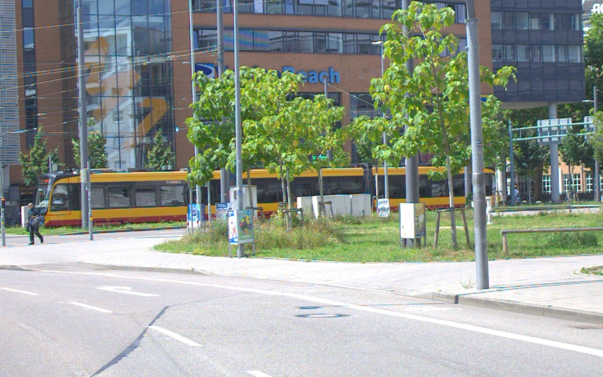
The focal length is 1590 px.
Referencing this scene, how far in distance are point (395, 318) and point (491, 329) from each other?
7.50 feet

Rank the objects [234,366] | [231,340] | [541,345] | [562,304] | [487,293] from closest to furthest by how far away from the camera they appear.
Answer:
1. [234,366]
2. [541,345]
3. [231,340]
4. [562,304]
5. [487,293]

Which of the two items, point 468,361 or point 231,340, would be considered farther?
point 231,340

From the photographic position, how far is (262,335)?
1937 cm

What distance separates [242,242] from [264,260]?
3.46ft

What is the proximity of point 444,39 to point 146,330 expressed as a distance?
18121mm

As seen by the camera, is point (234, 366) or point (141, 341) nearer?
point (234, 366)

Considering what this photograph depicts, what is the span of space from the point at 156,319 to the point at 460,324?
4.31 meters

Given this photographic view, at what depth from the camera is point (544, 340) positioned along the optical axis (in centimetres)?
1807

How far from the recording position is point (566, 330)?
1951 cm

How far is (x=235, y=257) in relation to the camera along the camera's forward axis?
4275cm

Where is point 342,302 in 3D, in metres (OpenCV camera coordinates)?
(0.67, 1.83, 25.74)

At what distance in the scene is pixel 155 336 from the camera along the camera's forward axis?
19293 mm

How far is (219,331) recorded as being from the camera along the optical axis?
19876 mm

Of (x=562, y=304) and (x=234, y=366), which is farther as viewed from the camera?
(x=562, y=304)

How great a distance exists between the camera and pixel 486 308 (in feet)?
77.9

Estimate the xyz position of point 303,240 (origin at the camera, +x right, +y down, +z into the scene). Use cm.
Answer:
(6, 143, 4414)

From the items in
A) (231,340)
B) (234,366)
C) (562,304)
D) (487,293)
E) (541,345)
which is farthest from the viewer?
(487,293)

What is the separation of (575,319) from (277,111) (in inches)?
1020

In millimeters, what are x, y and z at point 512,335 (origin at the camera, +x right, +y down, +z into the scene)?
(2511, 1730, 18856)

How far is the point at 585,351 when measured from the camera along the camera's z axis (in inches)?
653

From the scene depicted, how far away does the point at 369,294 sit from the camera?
27.8m

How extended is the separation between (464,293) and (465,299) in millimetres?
670
